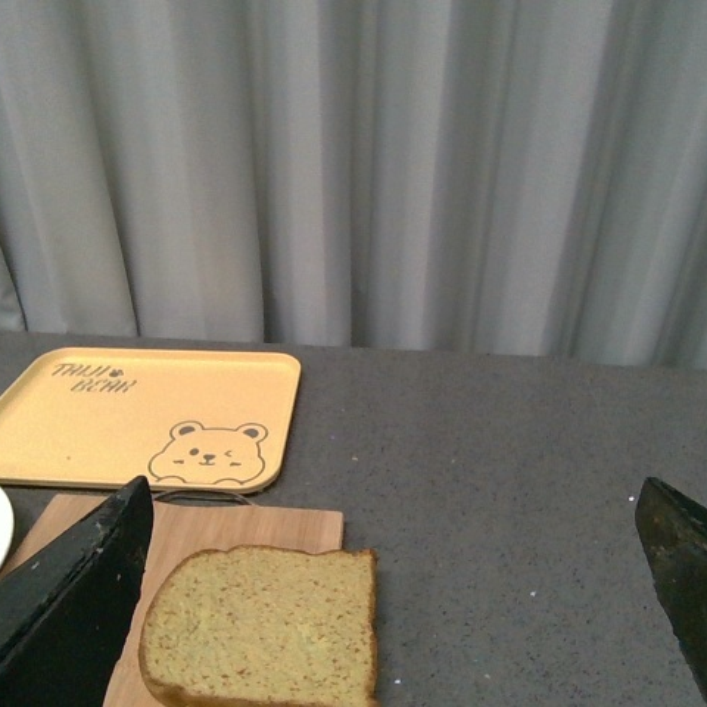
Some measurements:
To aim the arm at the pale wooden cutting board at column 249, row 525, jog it 0.076 m left and 0.272 m down.
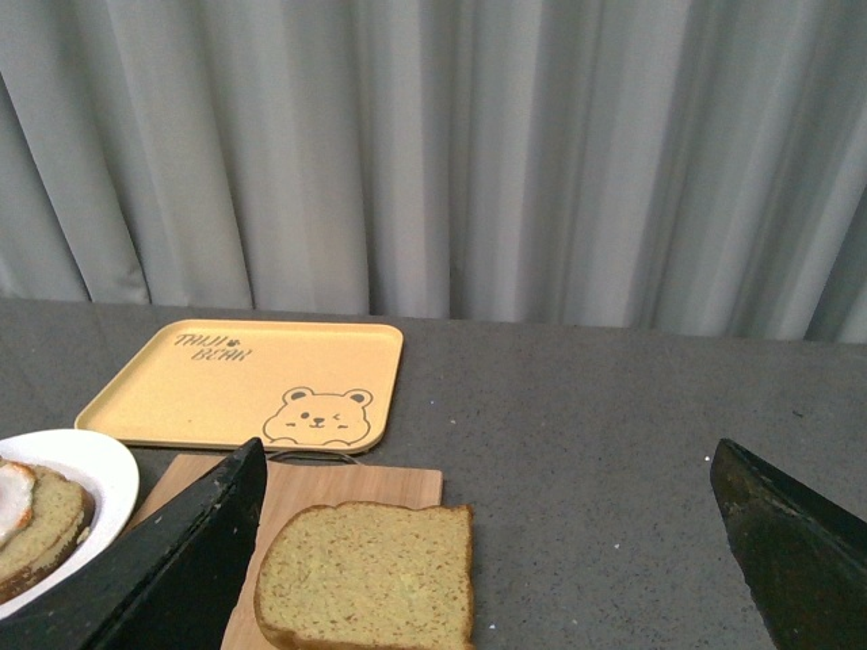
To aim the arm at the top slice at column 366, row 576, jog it 0.055 m left and 0.257 m down.
